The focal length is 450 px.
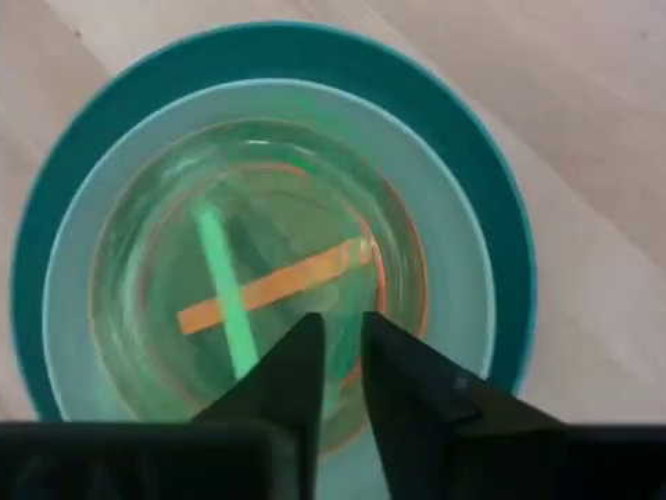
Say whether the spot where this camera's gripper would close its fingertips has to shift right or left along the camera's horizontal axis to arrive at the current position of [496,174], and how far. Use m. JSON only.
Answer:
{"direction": "right", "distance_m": 0.069}

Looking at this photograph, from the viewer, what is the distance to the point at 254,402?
0.062 meters

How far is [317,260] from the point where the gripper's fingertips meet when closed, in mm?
102

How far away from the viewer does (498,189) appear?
0.656 ft

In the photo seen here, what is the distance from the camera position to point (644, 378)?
22.9cm

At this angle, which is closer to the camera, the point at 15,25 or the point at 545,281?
the point at 545,281

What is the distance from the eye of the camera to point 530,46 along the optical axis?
25.1 cm

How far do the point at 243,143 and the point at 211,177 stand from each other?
0.023 m

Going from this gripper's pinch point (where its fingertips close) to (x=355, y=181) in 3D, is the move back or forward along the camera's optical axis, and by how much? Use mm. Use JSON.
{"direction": "forward", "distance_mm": 93}

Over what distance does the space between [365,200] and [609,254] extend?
13.2 cm

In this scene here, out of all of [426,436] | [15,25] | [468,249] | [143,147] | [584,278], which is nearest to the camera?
[426,436]

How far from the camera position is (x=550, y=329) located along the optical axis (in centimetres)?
23.5

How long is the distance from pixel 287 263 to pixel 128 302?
82mm

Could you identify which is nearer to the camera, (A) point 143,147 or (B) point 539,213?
(A) point 143,147

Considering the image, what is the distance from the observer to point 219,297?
21.4 cm

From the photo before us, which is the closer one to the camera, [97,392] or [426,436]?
[426,436]

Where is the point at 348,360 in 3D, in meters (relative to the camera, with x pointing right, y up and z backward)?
(0.006, -0.048, -0.197)

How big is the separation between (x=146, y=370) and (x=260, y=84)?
143 millimetres

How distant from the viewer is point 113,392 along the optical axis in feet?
0.652

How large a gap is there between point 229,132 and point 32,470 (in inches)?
7.59

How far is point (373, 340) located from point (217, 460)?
58 mm

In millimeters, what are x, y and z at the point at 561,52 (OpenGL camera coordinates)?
(121, 106, -249)

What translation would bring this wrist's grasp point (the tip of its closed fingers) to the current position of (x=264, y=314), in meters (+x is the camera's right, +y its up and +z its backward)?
(-0.034, -0.011, -0.100)

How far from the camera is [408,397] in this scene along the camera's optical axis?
0.072 meters

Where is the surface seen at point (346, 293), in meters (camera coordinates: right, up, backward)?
(0.005, -0.020, -0.206)

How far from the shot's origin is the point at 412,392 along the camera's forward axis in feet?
0.232

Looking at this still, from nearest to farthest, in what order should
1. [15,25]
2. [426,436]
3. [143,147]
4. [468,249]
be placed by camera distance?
[426,436]
[468,249]
[143,147]
[15,25]
